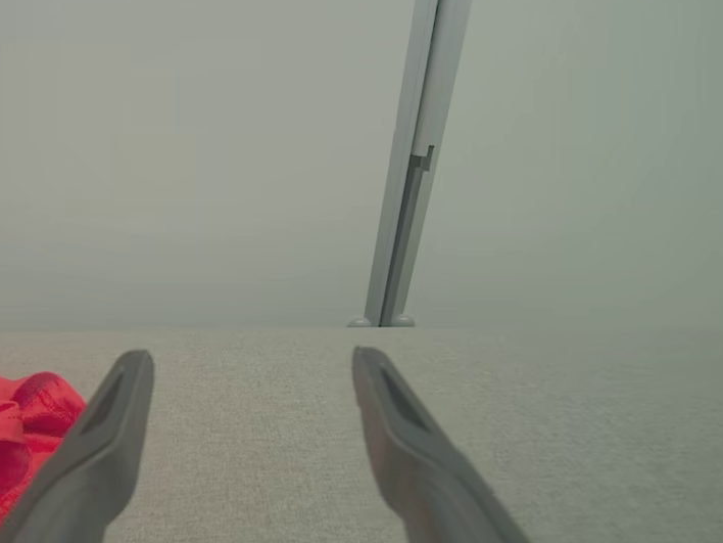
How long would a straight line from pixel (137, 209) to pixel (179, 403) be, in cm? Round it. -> About 39 centimeters
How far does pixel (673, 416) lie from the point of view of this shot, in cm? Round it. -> About 39 centimeters
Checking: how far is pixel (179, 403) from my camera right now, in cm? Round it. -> About 31 centimeters
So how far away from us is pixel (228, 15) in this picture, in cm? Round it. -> About 58 centimeters
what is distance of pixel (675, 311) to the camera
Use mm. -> About 988 millimeters
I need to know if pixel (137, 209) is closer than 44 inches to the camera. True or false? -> True
